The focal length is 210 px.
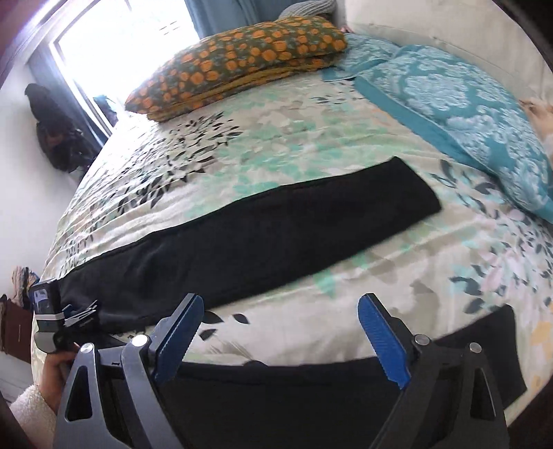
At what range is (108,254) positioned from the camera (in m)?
0.364

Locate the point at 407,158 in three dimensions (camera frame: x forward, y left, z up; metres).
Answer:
(0.311, -0.227, 0.141)

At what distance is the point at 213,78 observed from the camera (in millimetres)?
622

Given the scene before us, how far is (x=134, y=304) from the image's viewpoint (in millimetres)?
274

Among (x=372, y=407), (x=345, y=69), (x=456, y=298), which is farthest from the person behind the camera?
(x=345, y=69)

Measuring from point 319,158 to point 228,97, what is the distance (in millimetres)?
617

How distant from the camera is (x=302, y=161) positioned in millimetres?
373

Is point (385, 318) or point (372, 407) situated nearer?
point (385, 318)

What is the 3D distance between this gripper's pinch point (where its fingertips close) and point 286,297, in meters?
0.115

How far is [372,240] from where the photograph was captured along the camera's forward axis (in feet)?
0.804

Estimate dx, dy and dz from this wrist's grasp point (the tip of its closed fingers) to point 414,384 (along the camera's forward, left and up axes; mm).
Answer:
(-84, -42, -10)

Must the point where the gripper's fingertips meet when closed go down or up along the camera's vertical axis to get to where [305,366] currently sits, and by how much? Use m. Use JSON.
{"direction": "down", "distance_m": 0.092}

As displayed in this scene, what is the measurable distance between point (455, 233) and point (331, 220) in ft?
0.582

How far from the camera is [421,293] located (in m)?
0.191

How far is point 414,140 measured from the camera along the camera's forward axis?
33.8 cm

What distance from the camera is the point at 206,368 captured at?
199mm

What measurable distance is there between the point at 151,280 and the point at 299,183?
0.940 ft

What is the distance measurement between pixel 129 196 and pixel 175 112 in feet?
1.660

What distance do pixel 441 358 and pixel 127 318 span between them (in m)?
0.369

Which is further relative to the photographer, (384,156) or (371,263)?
(384,156)

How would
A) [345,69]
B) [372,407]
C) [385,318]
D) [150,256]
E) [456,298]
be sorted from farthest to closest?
1. [345,69]
2. [150,256]
3. [456,298]
4. [372,407]
5. [385,318]

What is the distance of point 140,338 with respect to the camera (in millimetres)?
67

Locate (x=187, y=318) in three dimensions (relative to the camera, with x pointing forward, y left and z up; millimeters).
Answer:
(91, 45, -39)

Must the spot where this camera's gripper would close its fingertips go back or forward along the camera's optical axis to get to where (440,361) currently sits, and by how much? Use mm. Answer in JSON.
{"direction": "back", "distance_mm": 78}

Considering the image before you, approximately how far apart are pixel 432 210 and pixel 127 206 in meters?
0.651

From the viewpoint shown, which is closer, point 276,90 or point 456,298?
point 456,298

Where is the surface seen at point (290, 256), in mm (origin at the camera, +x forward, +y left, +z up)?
(262, -14, -23)
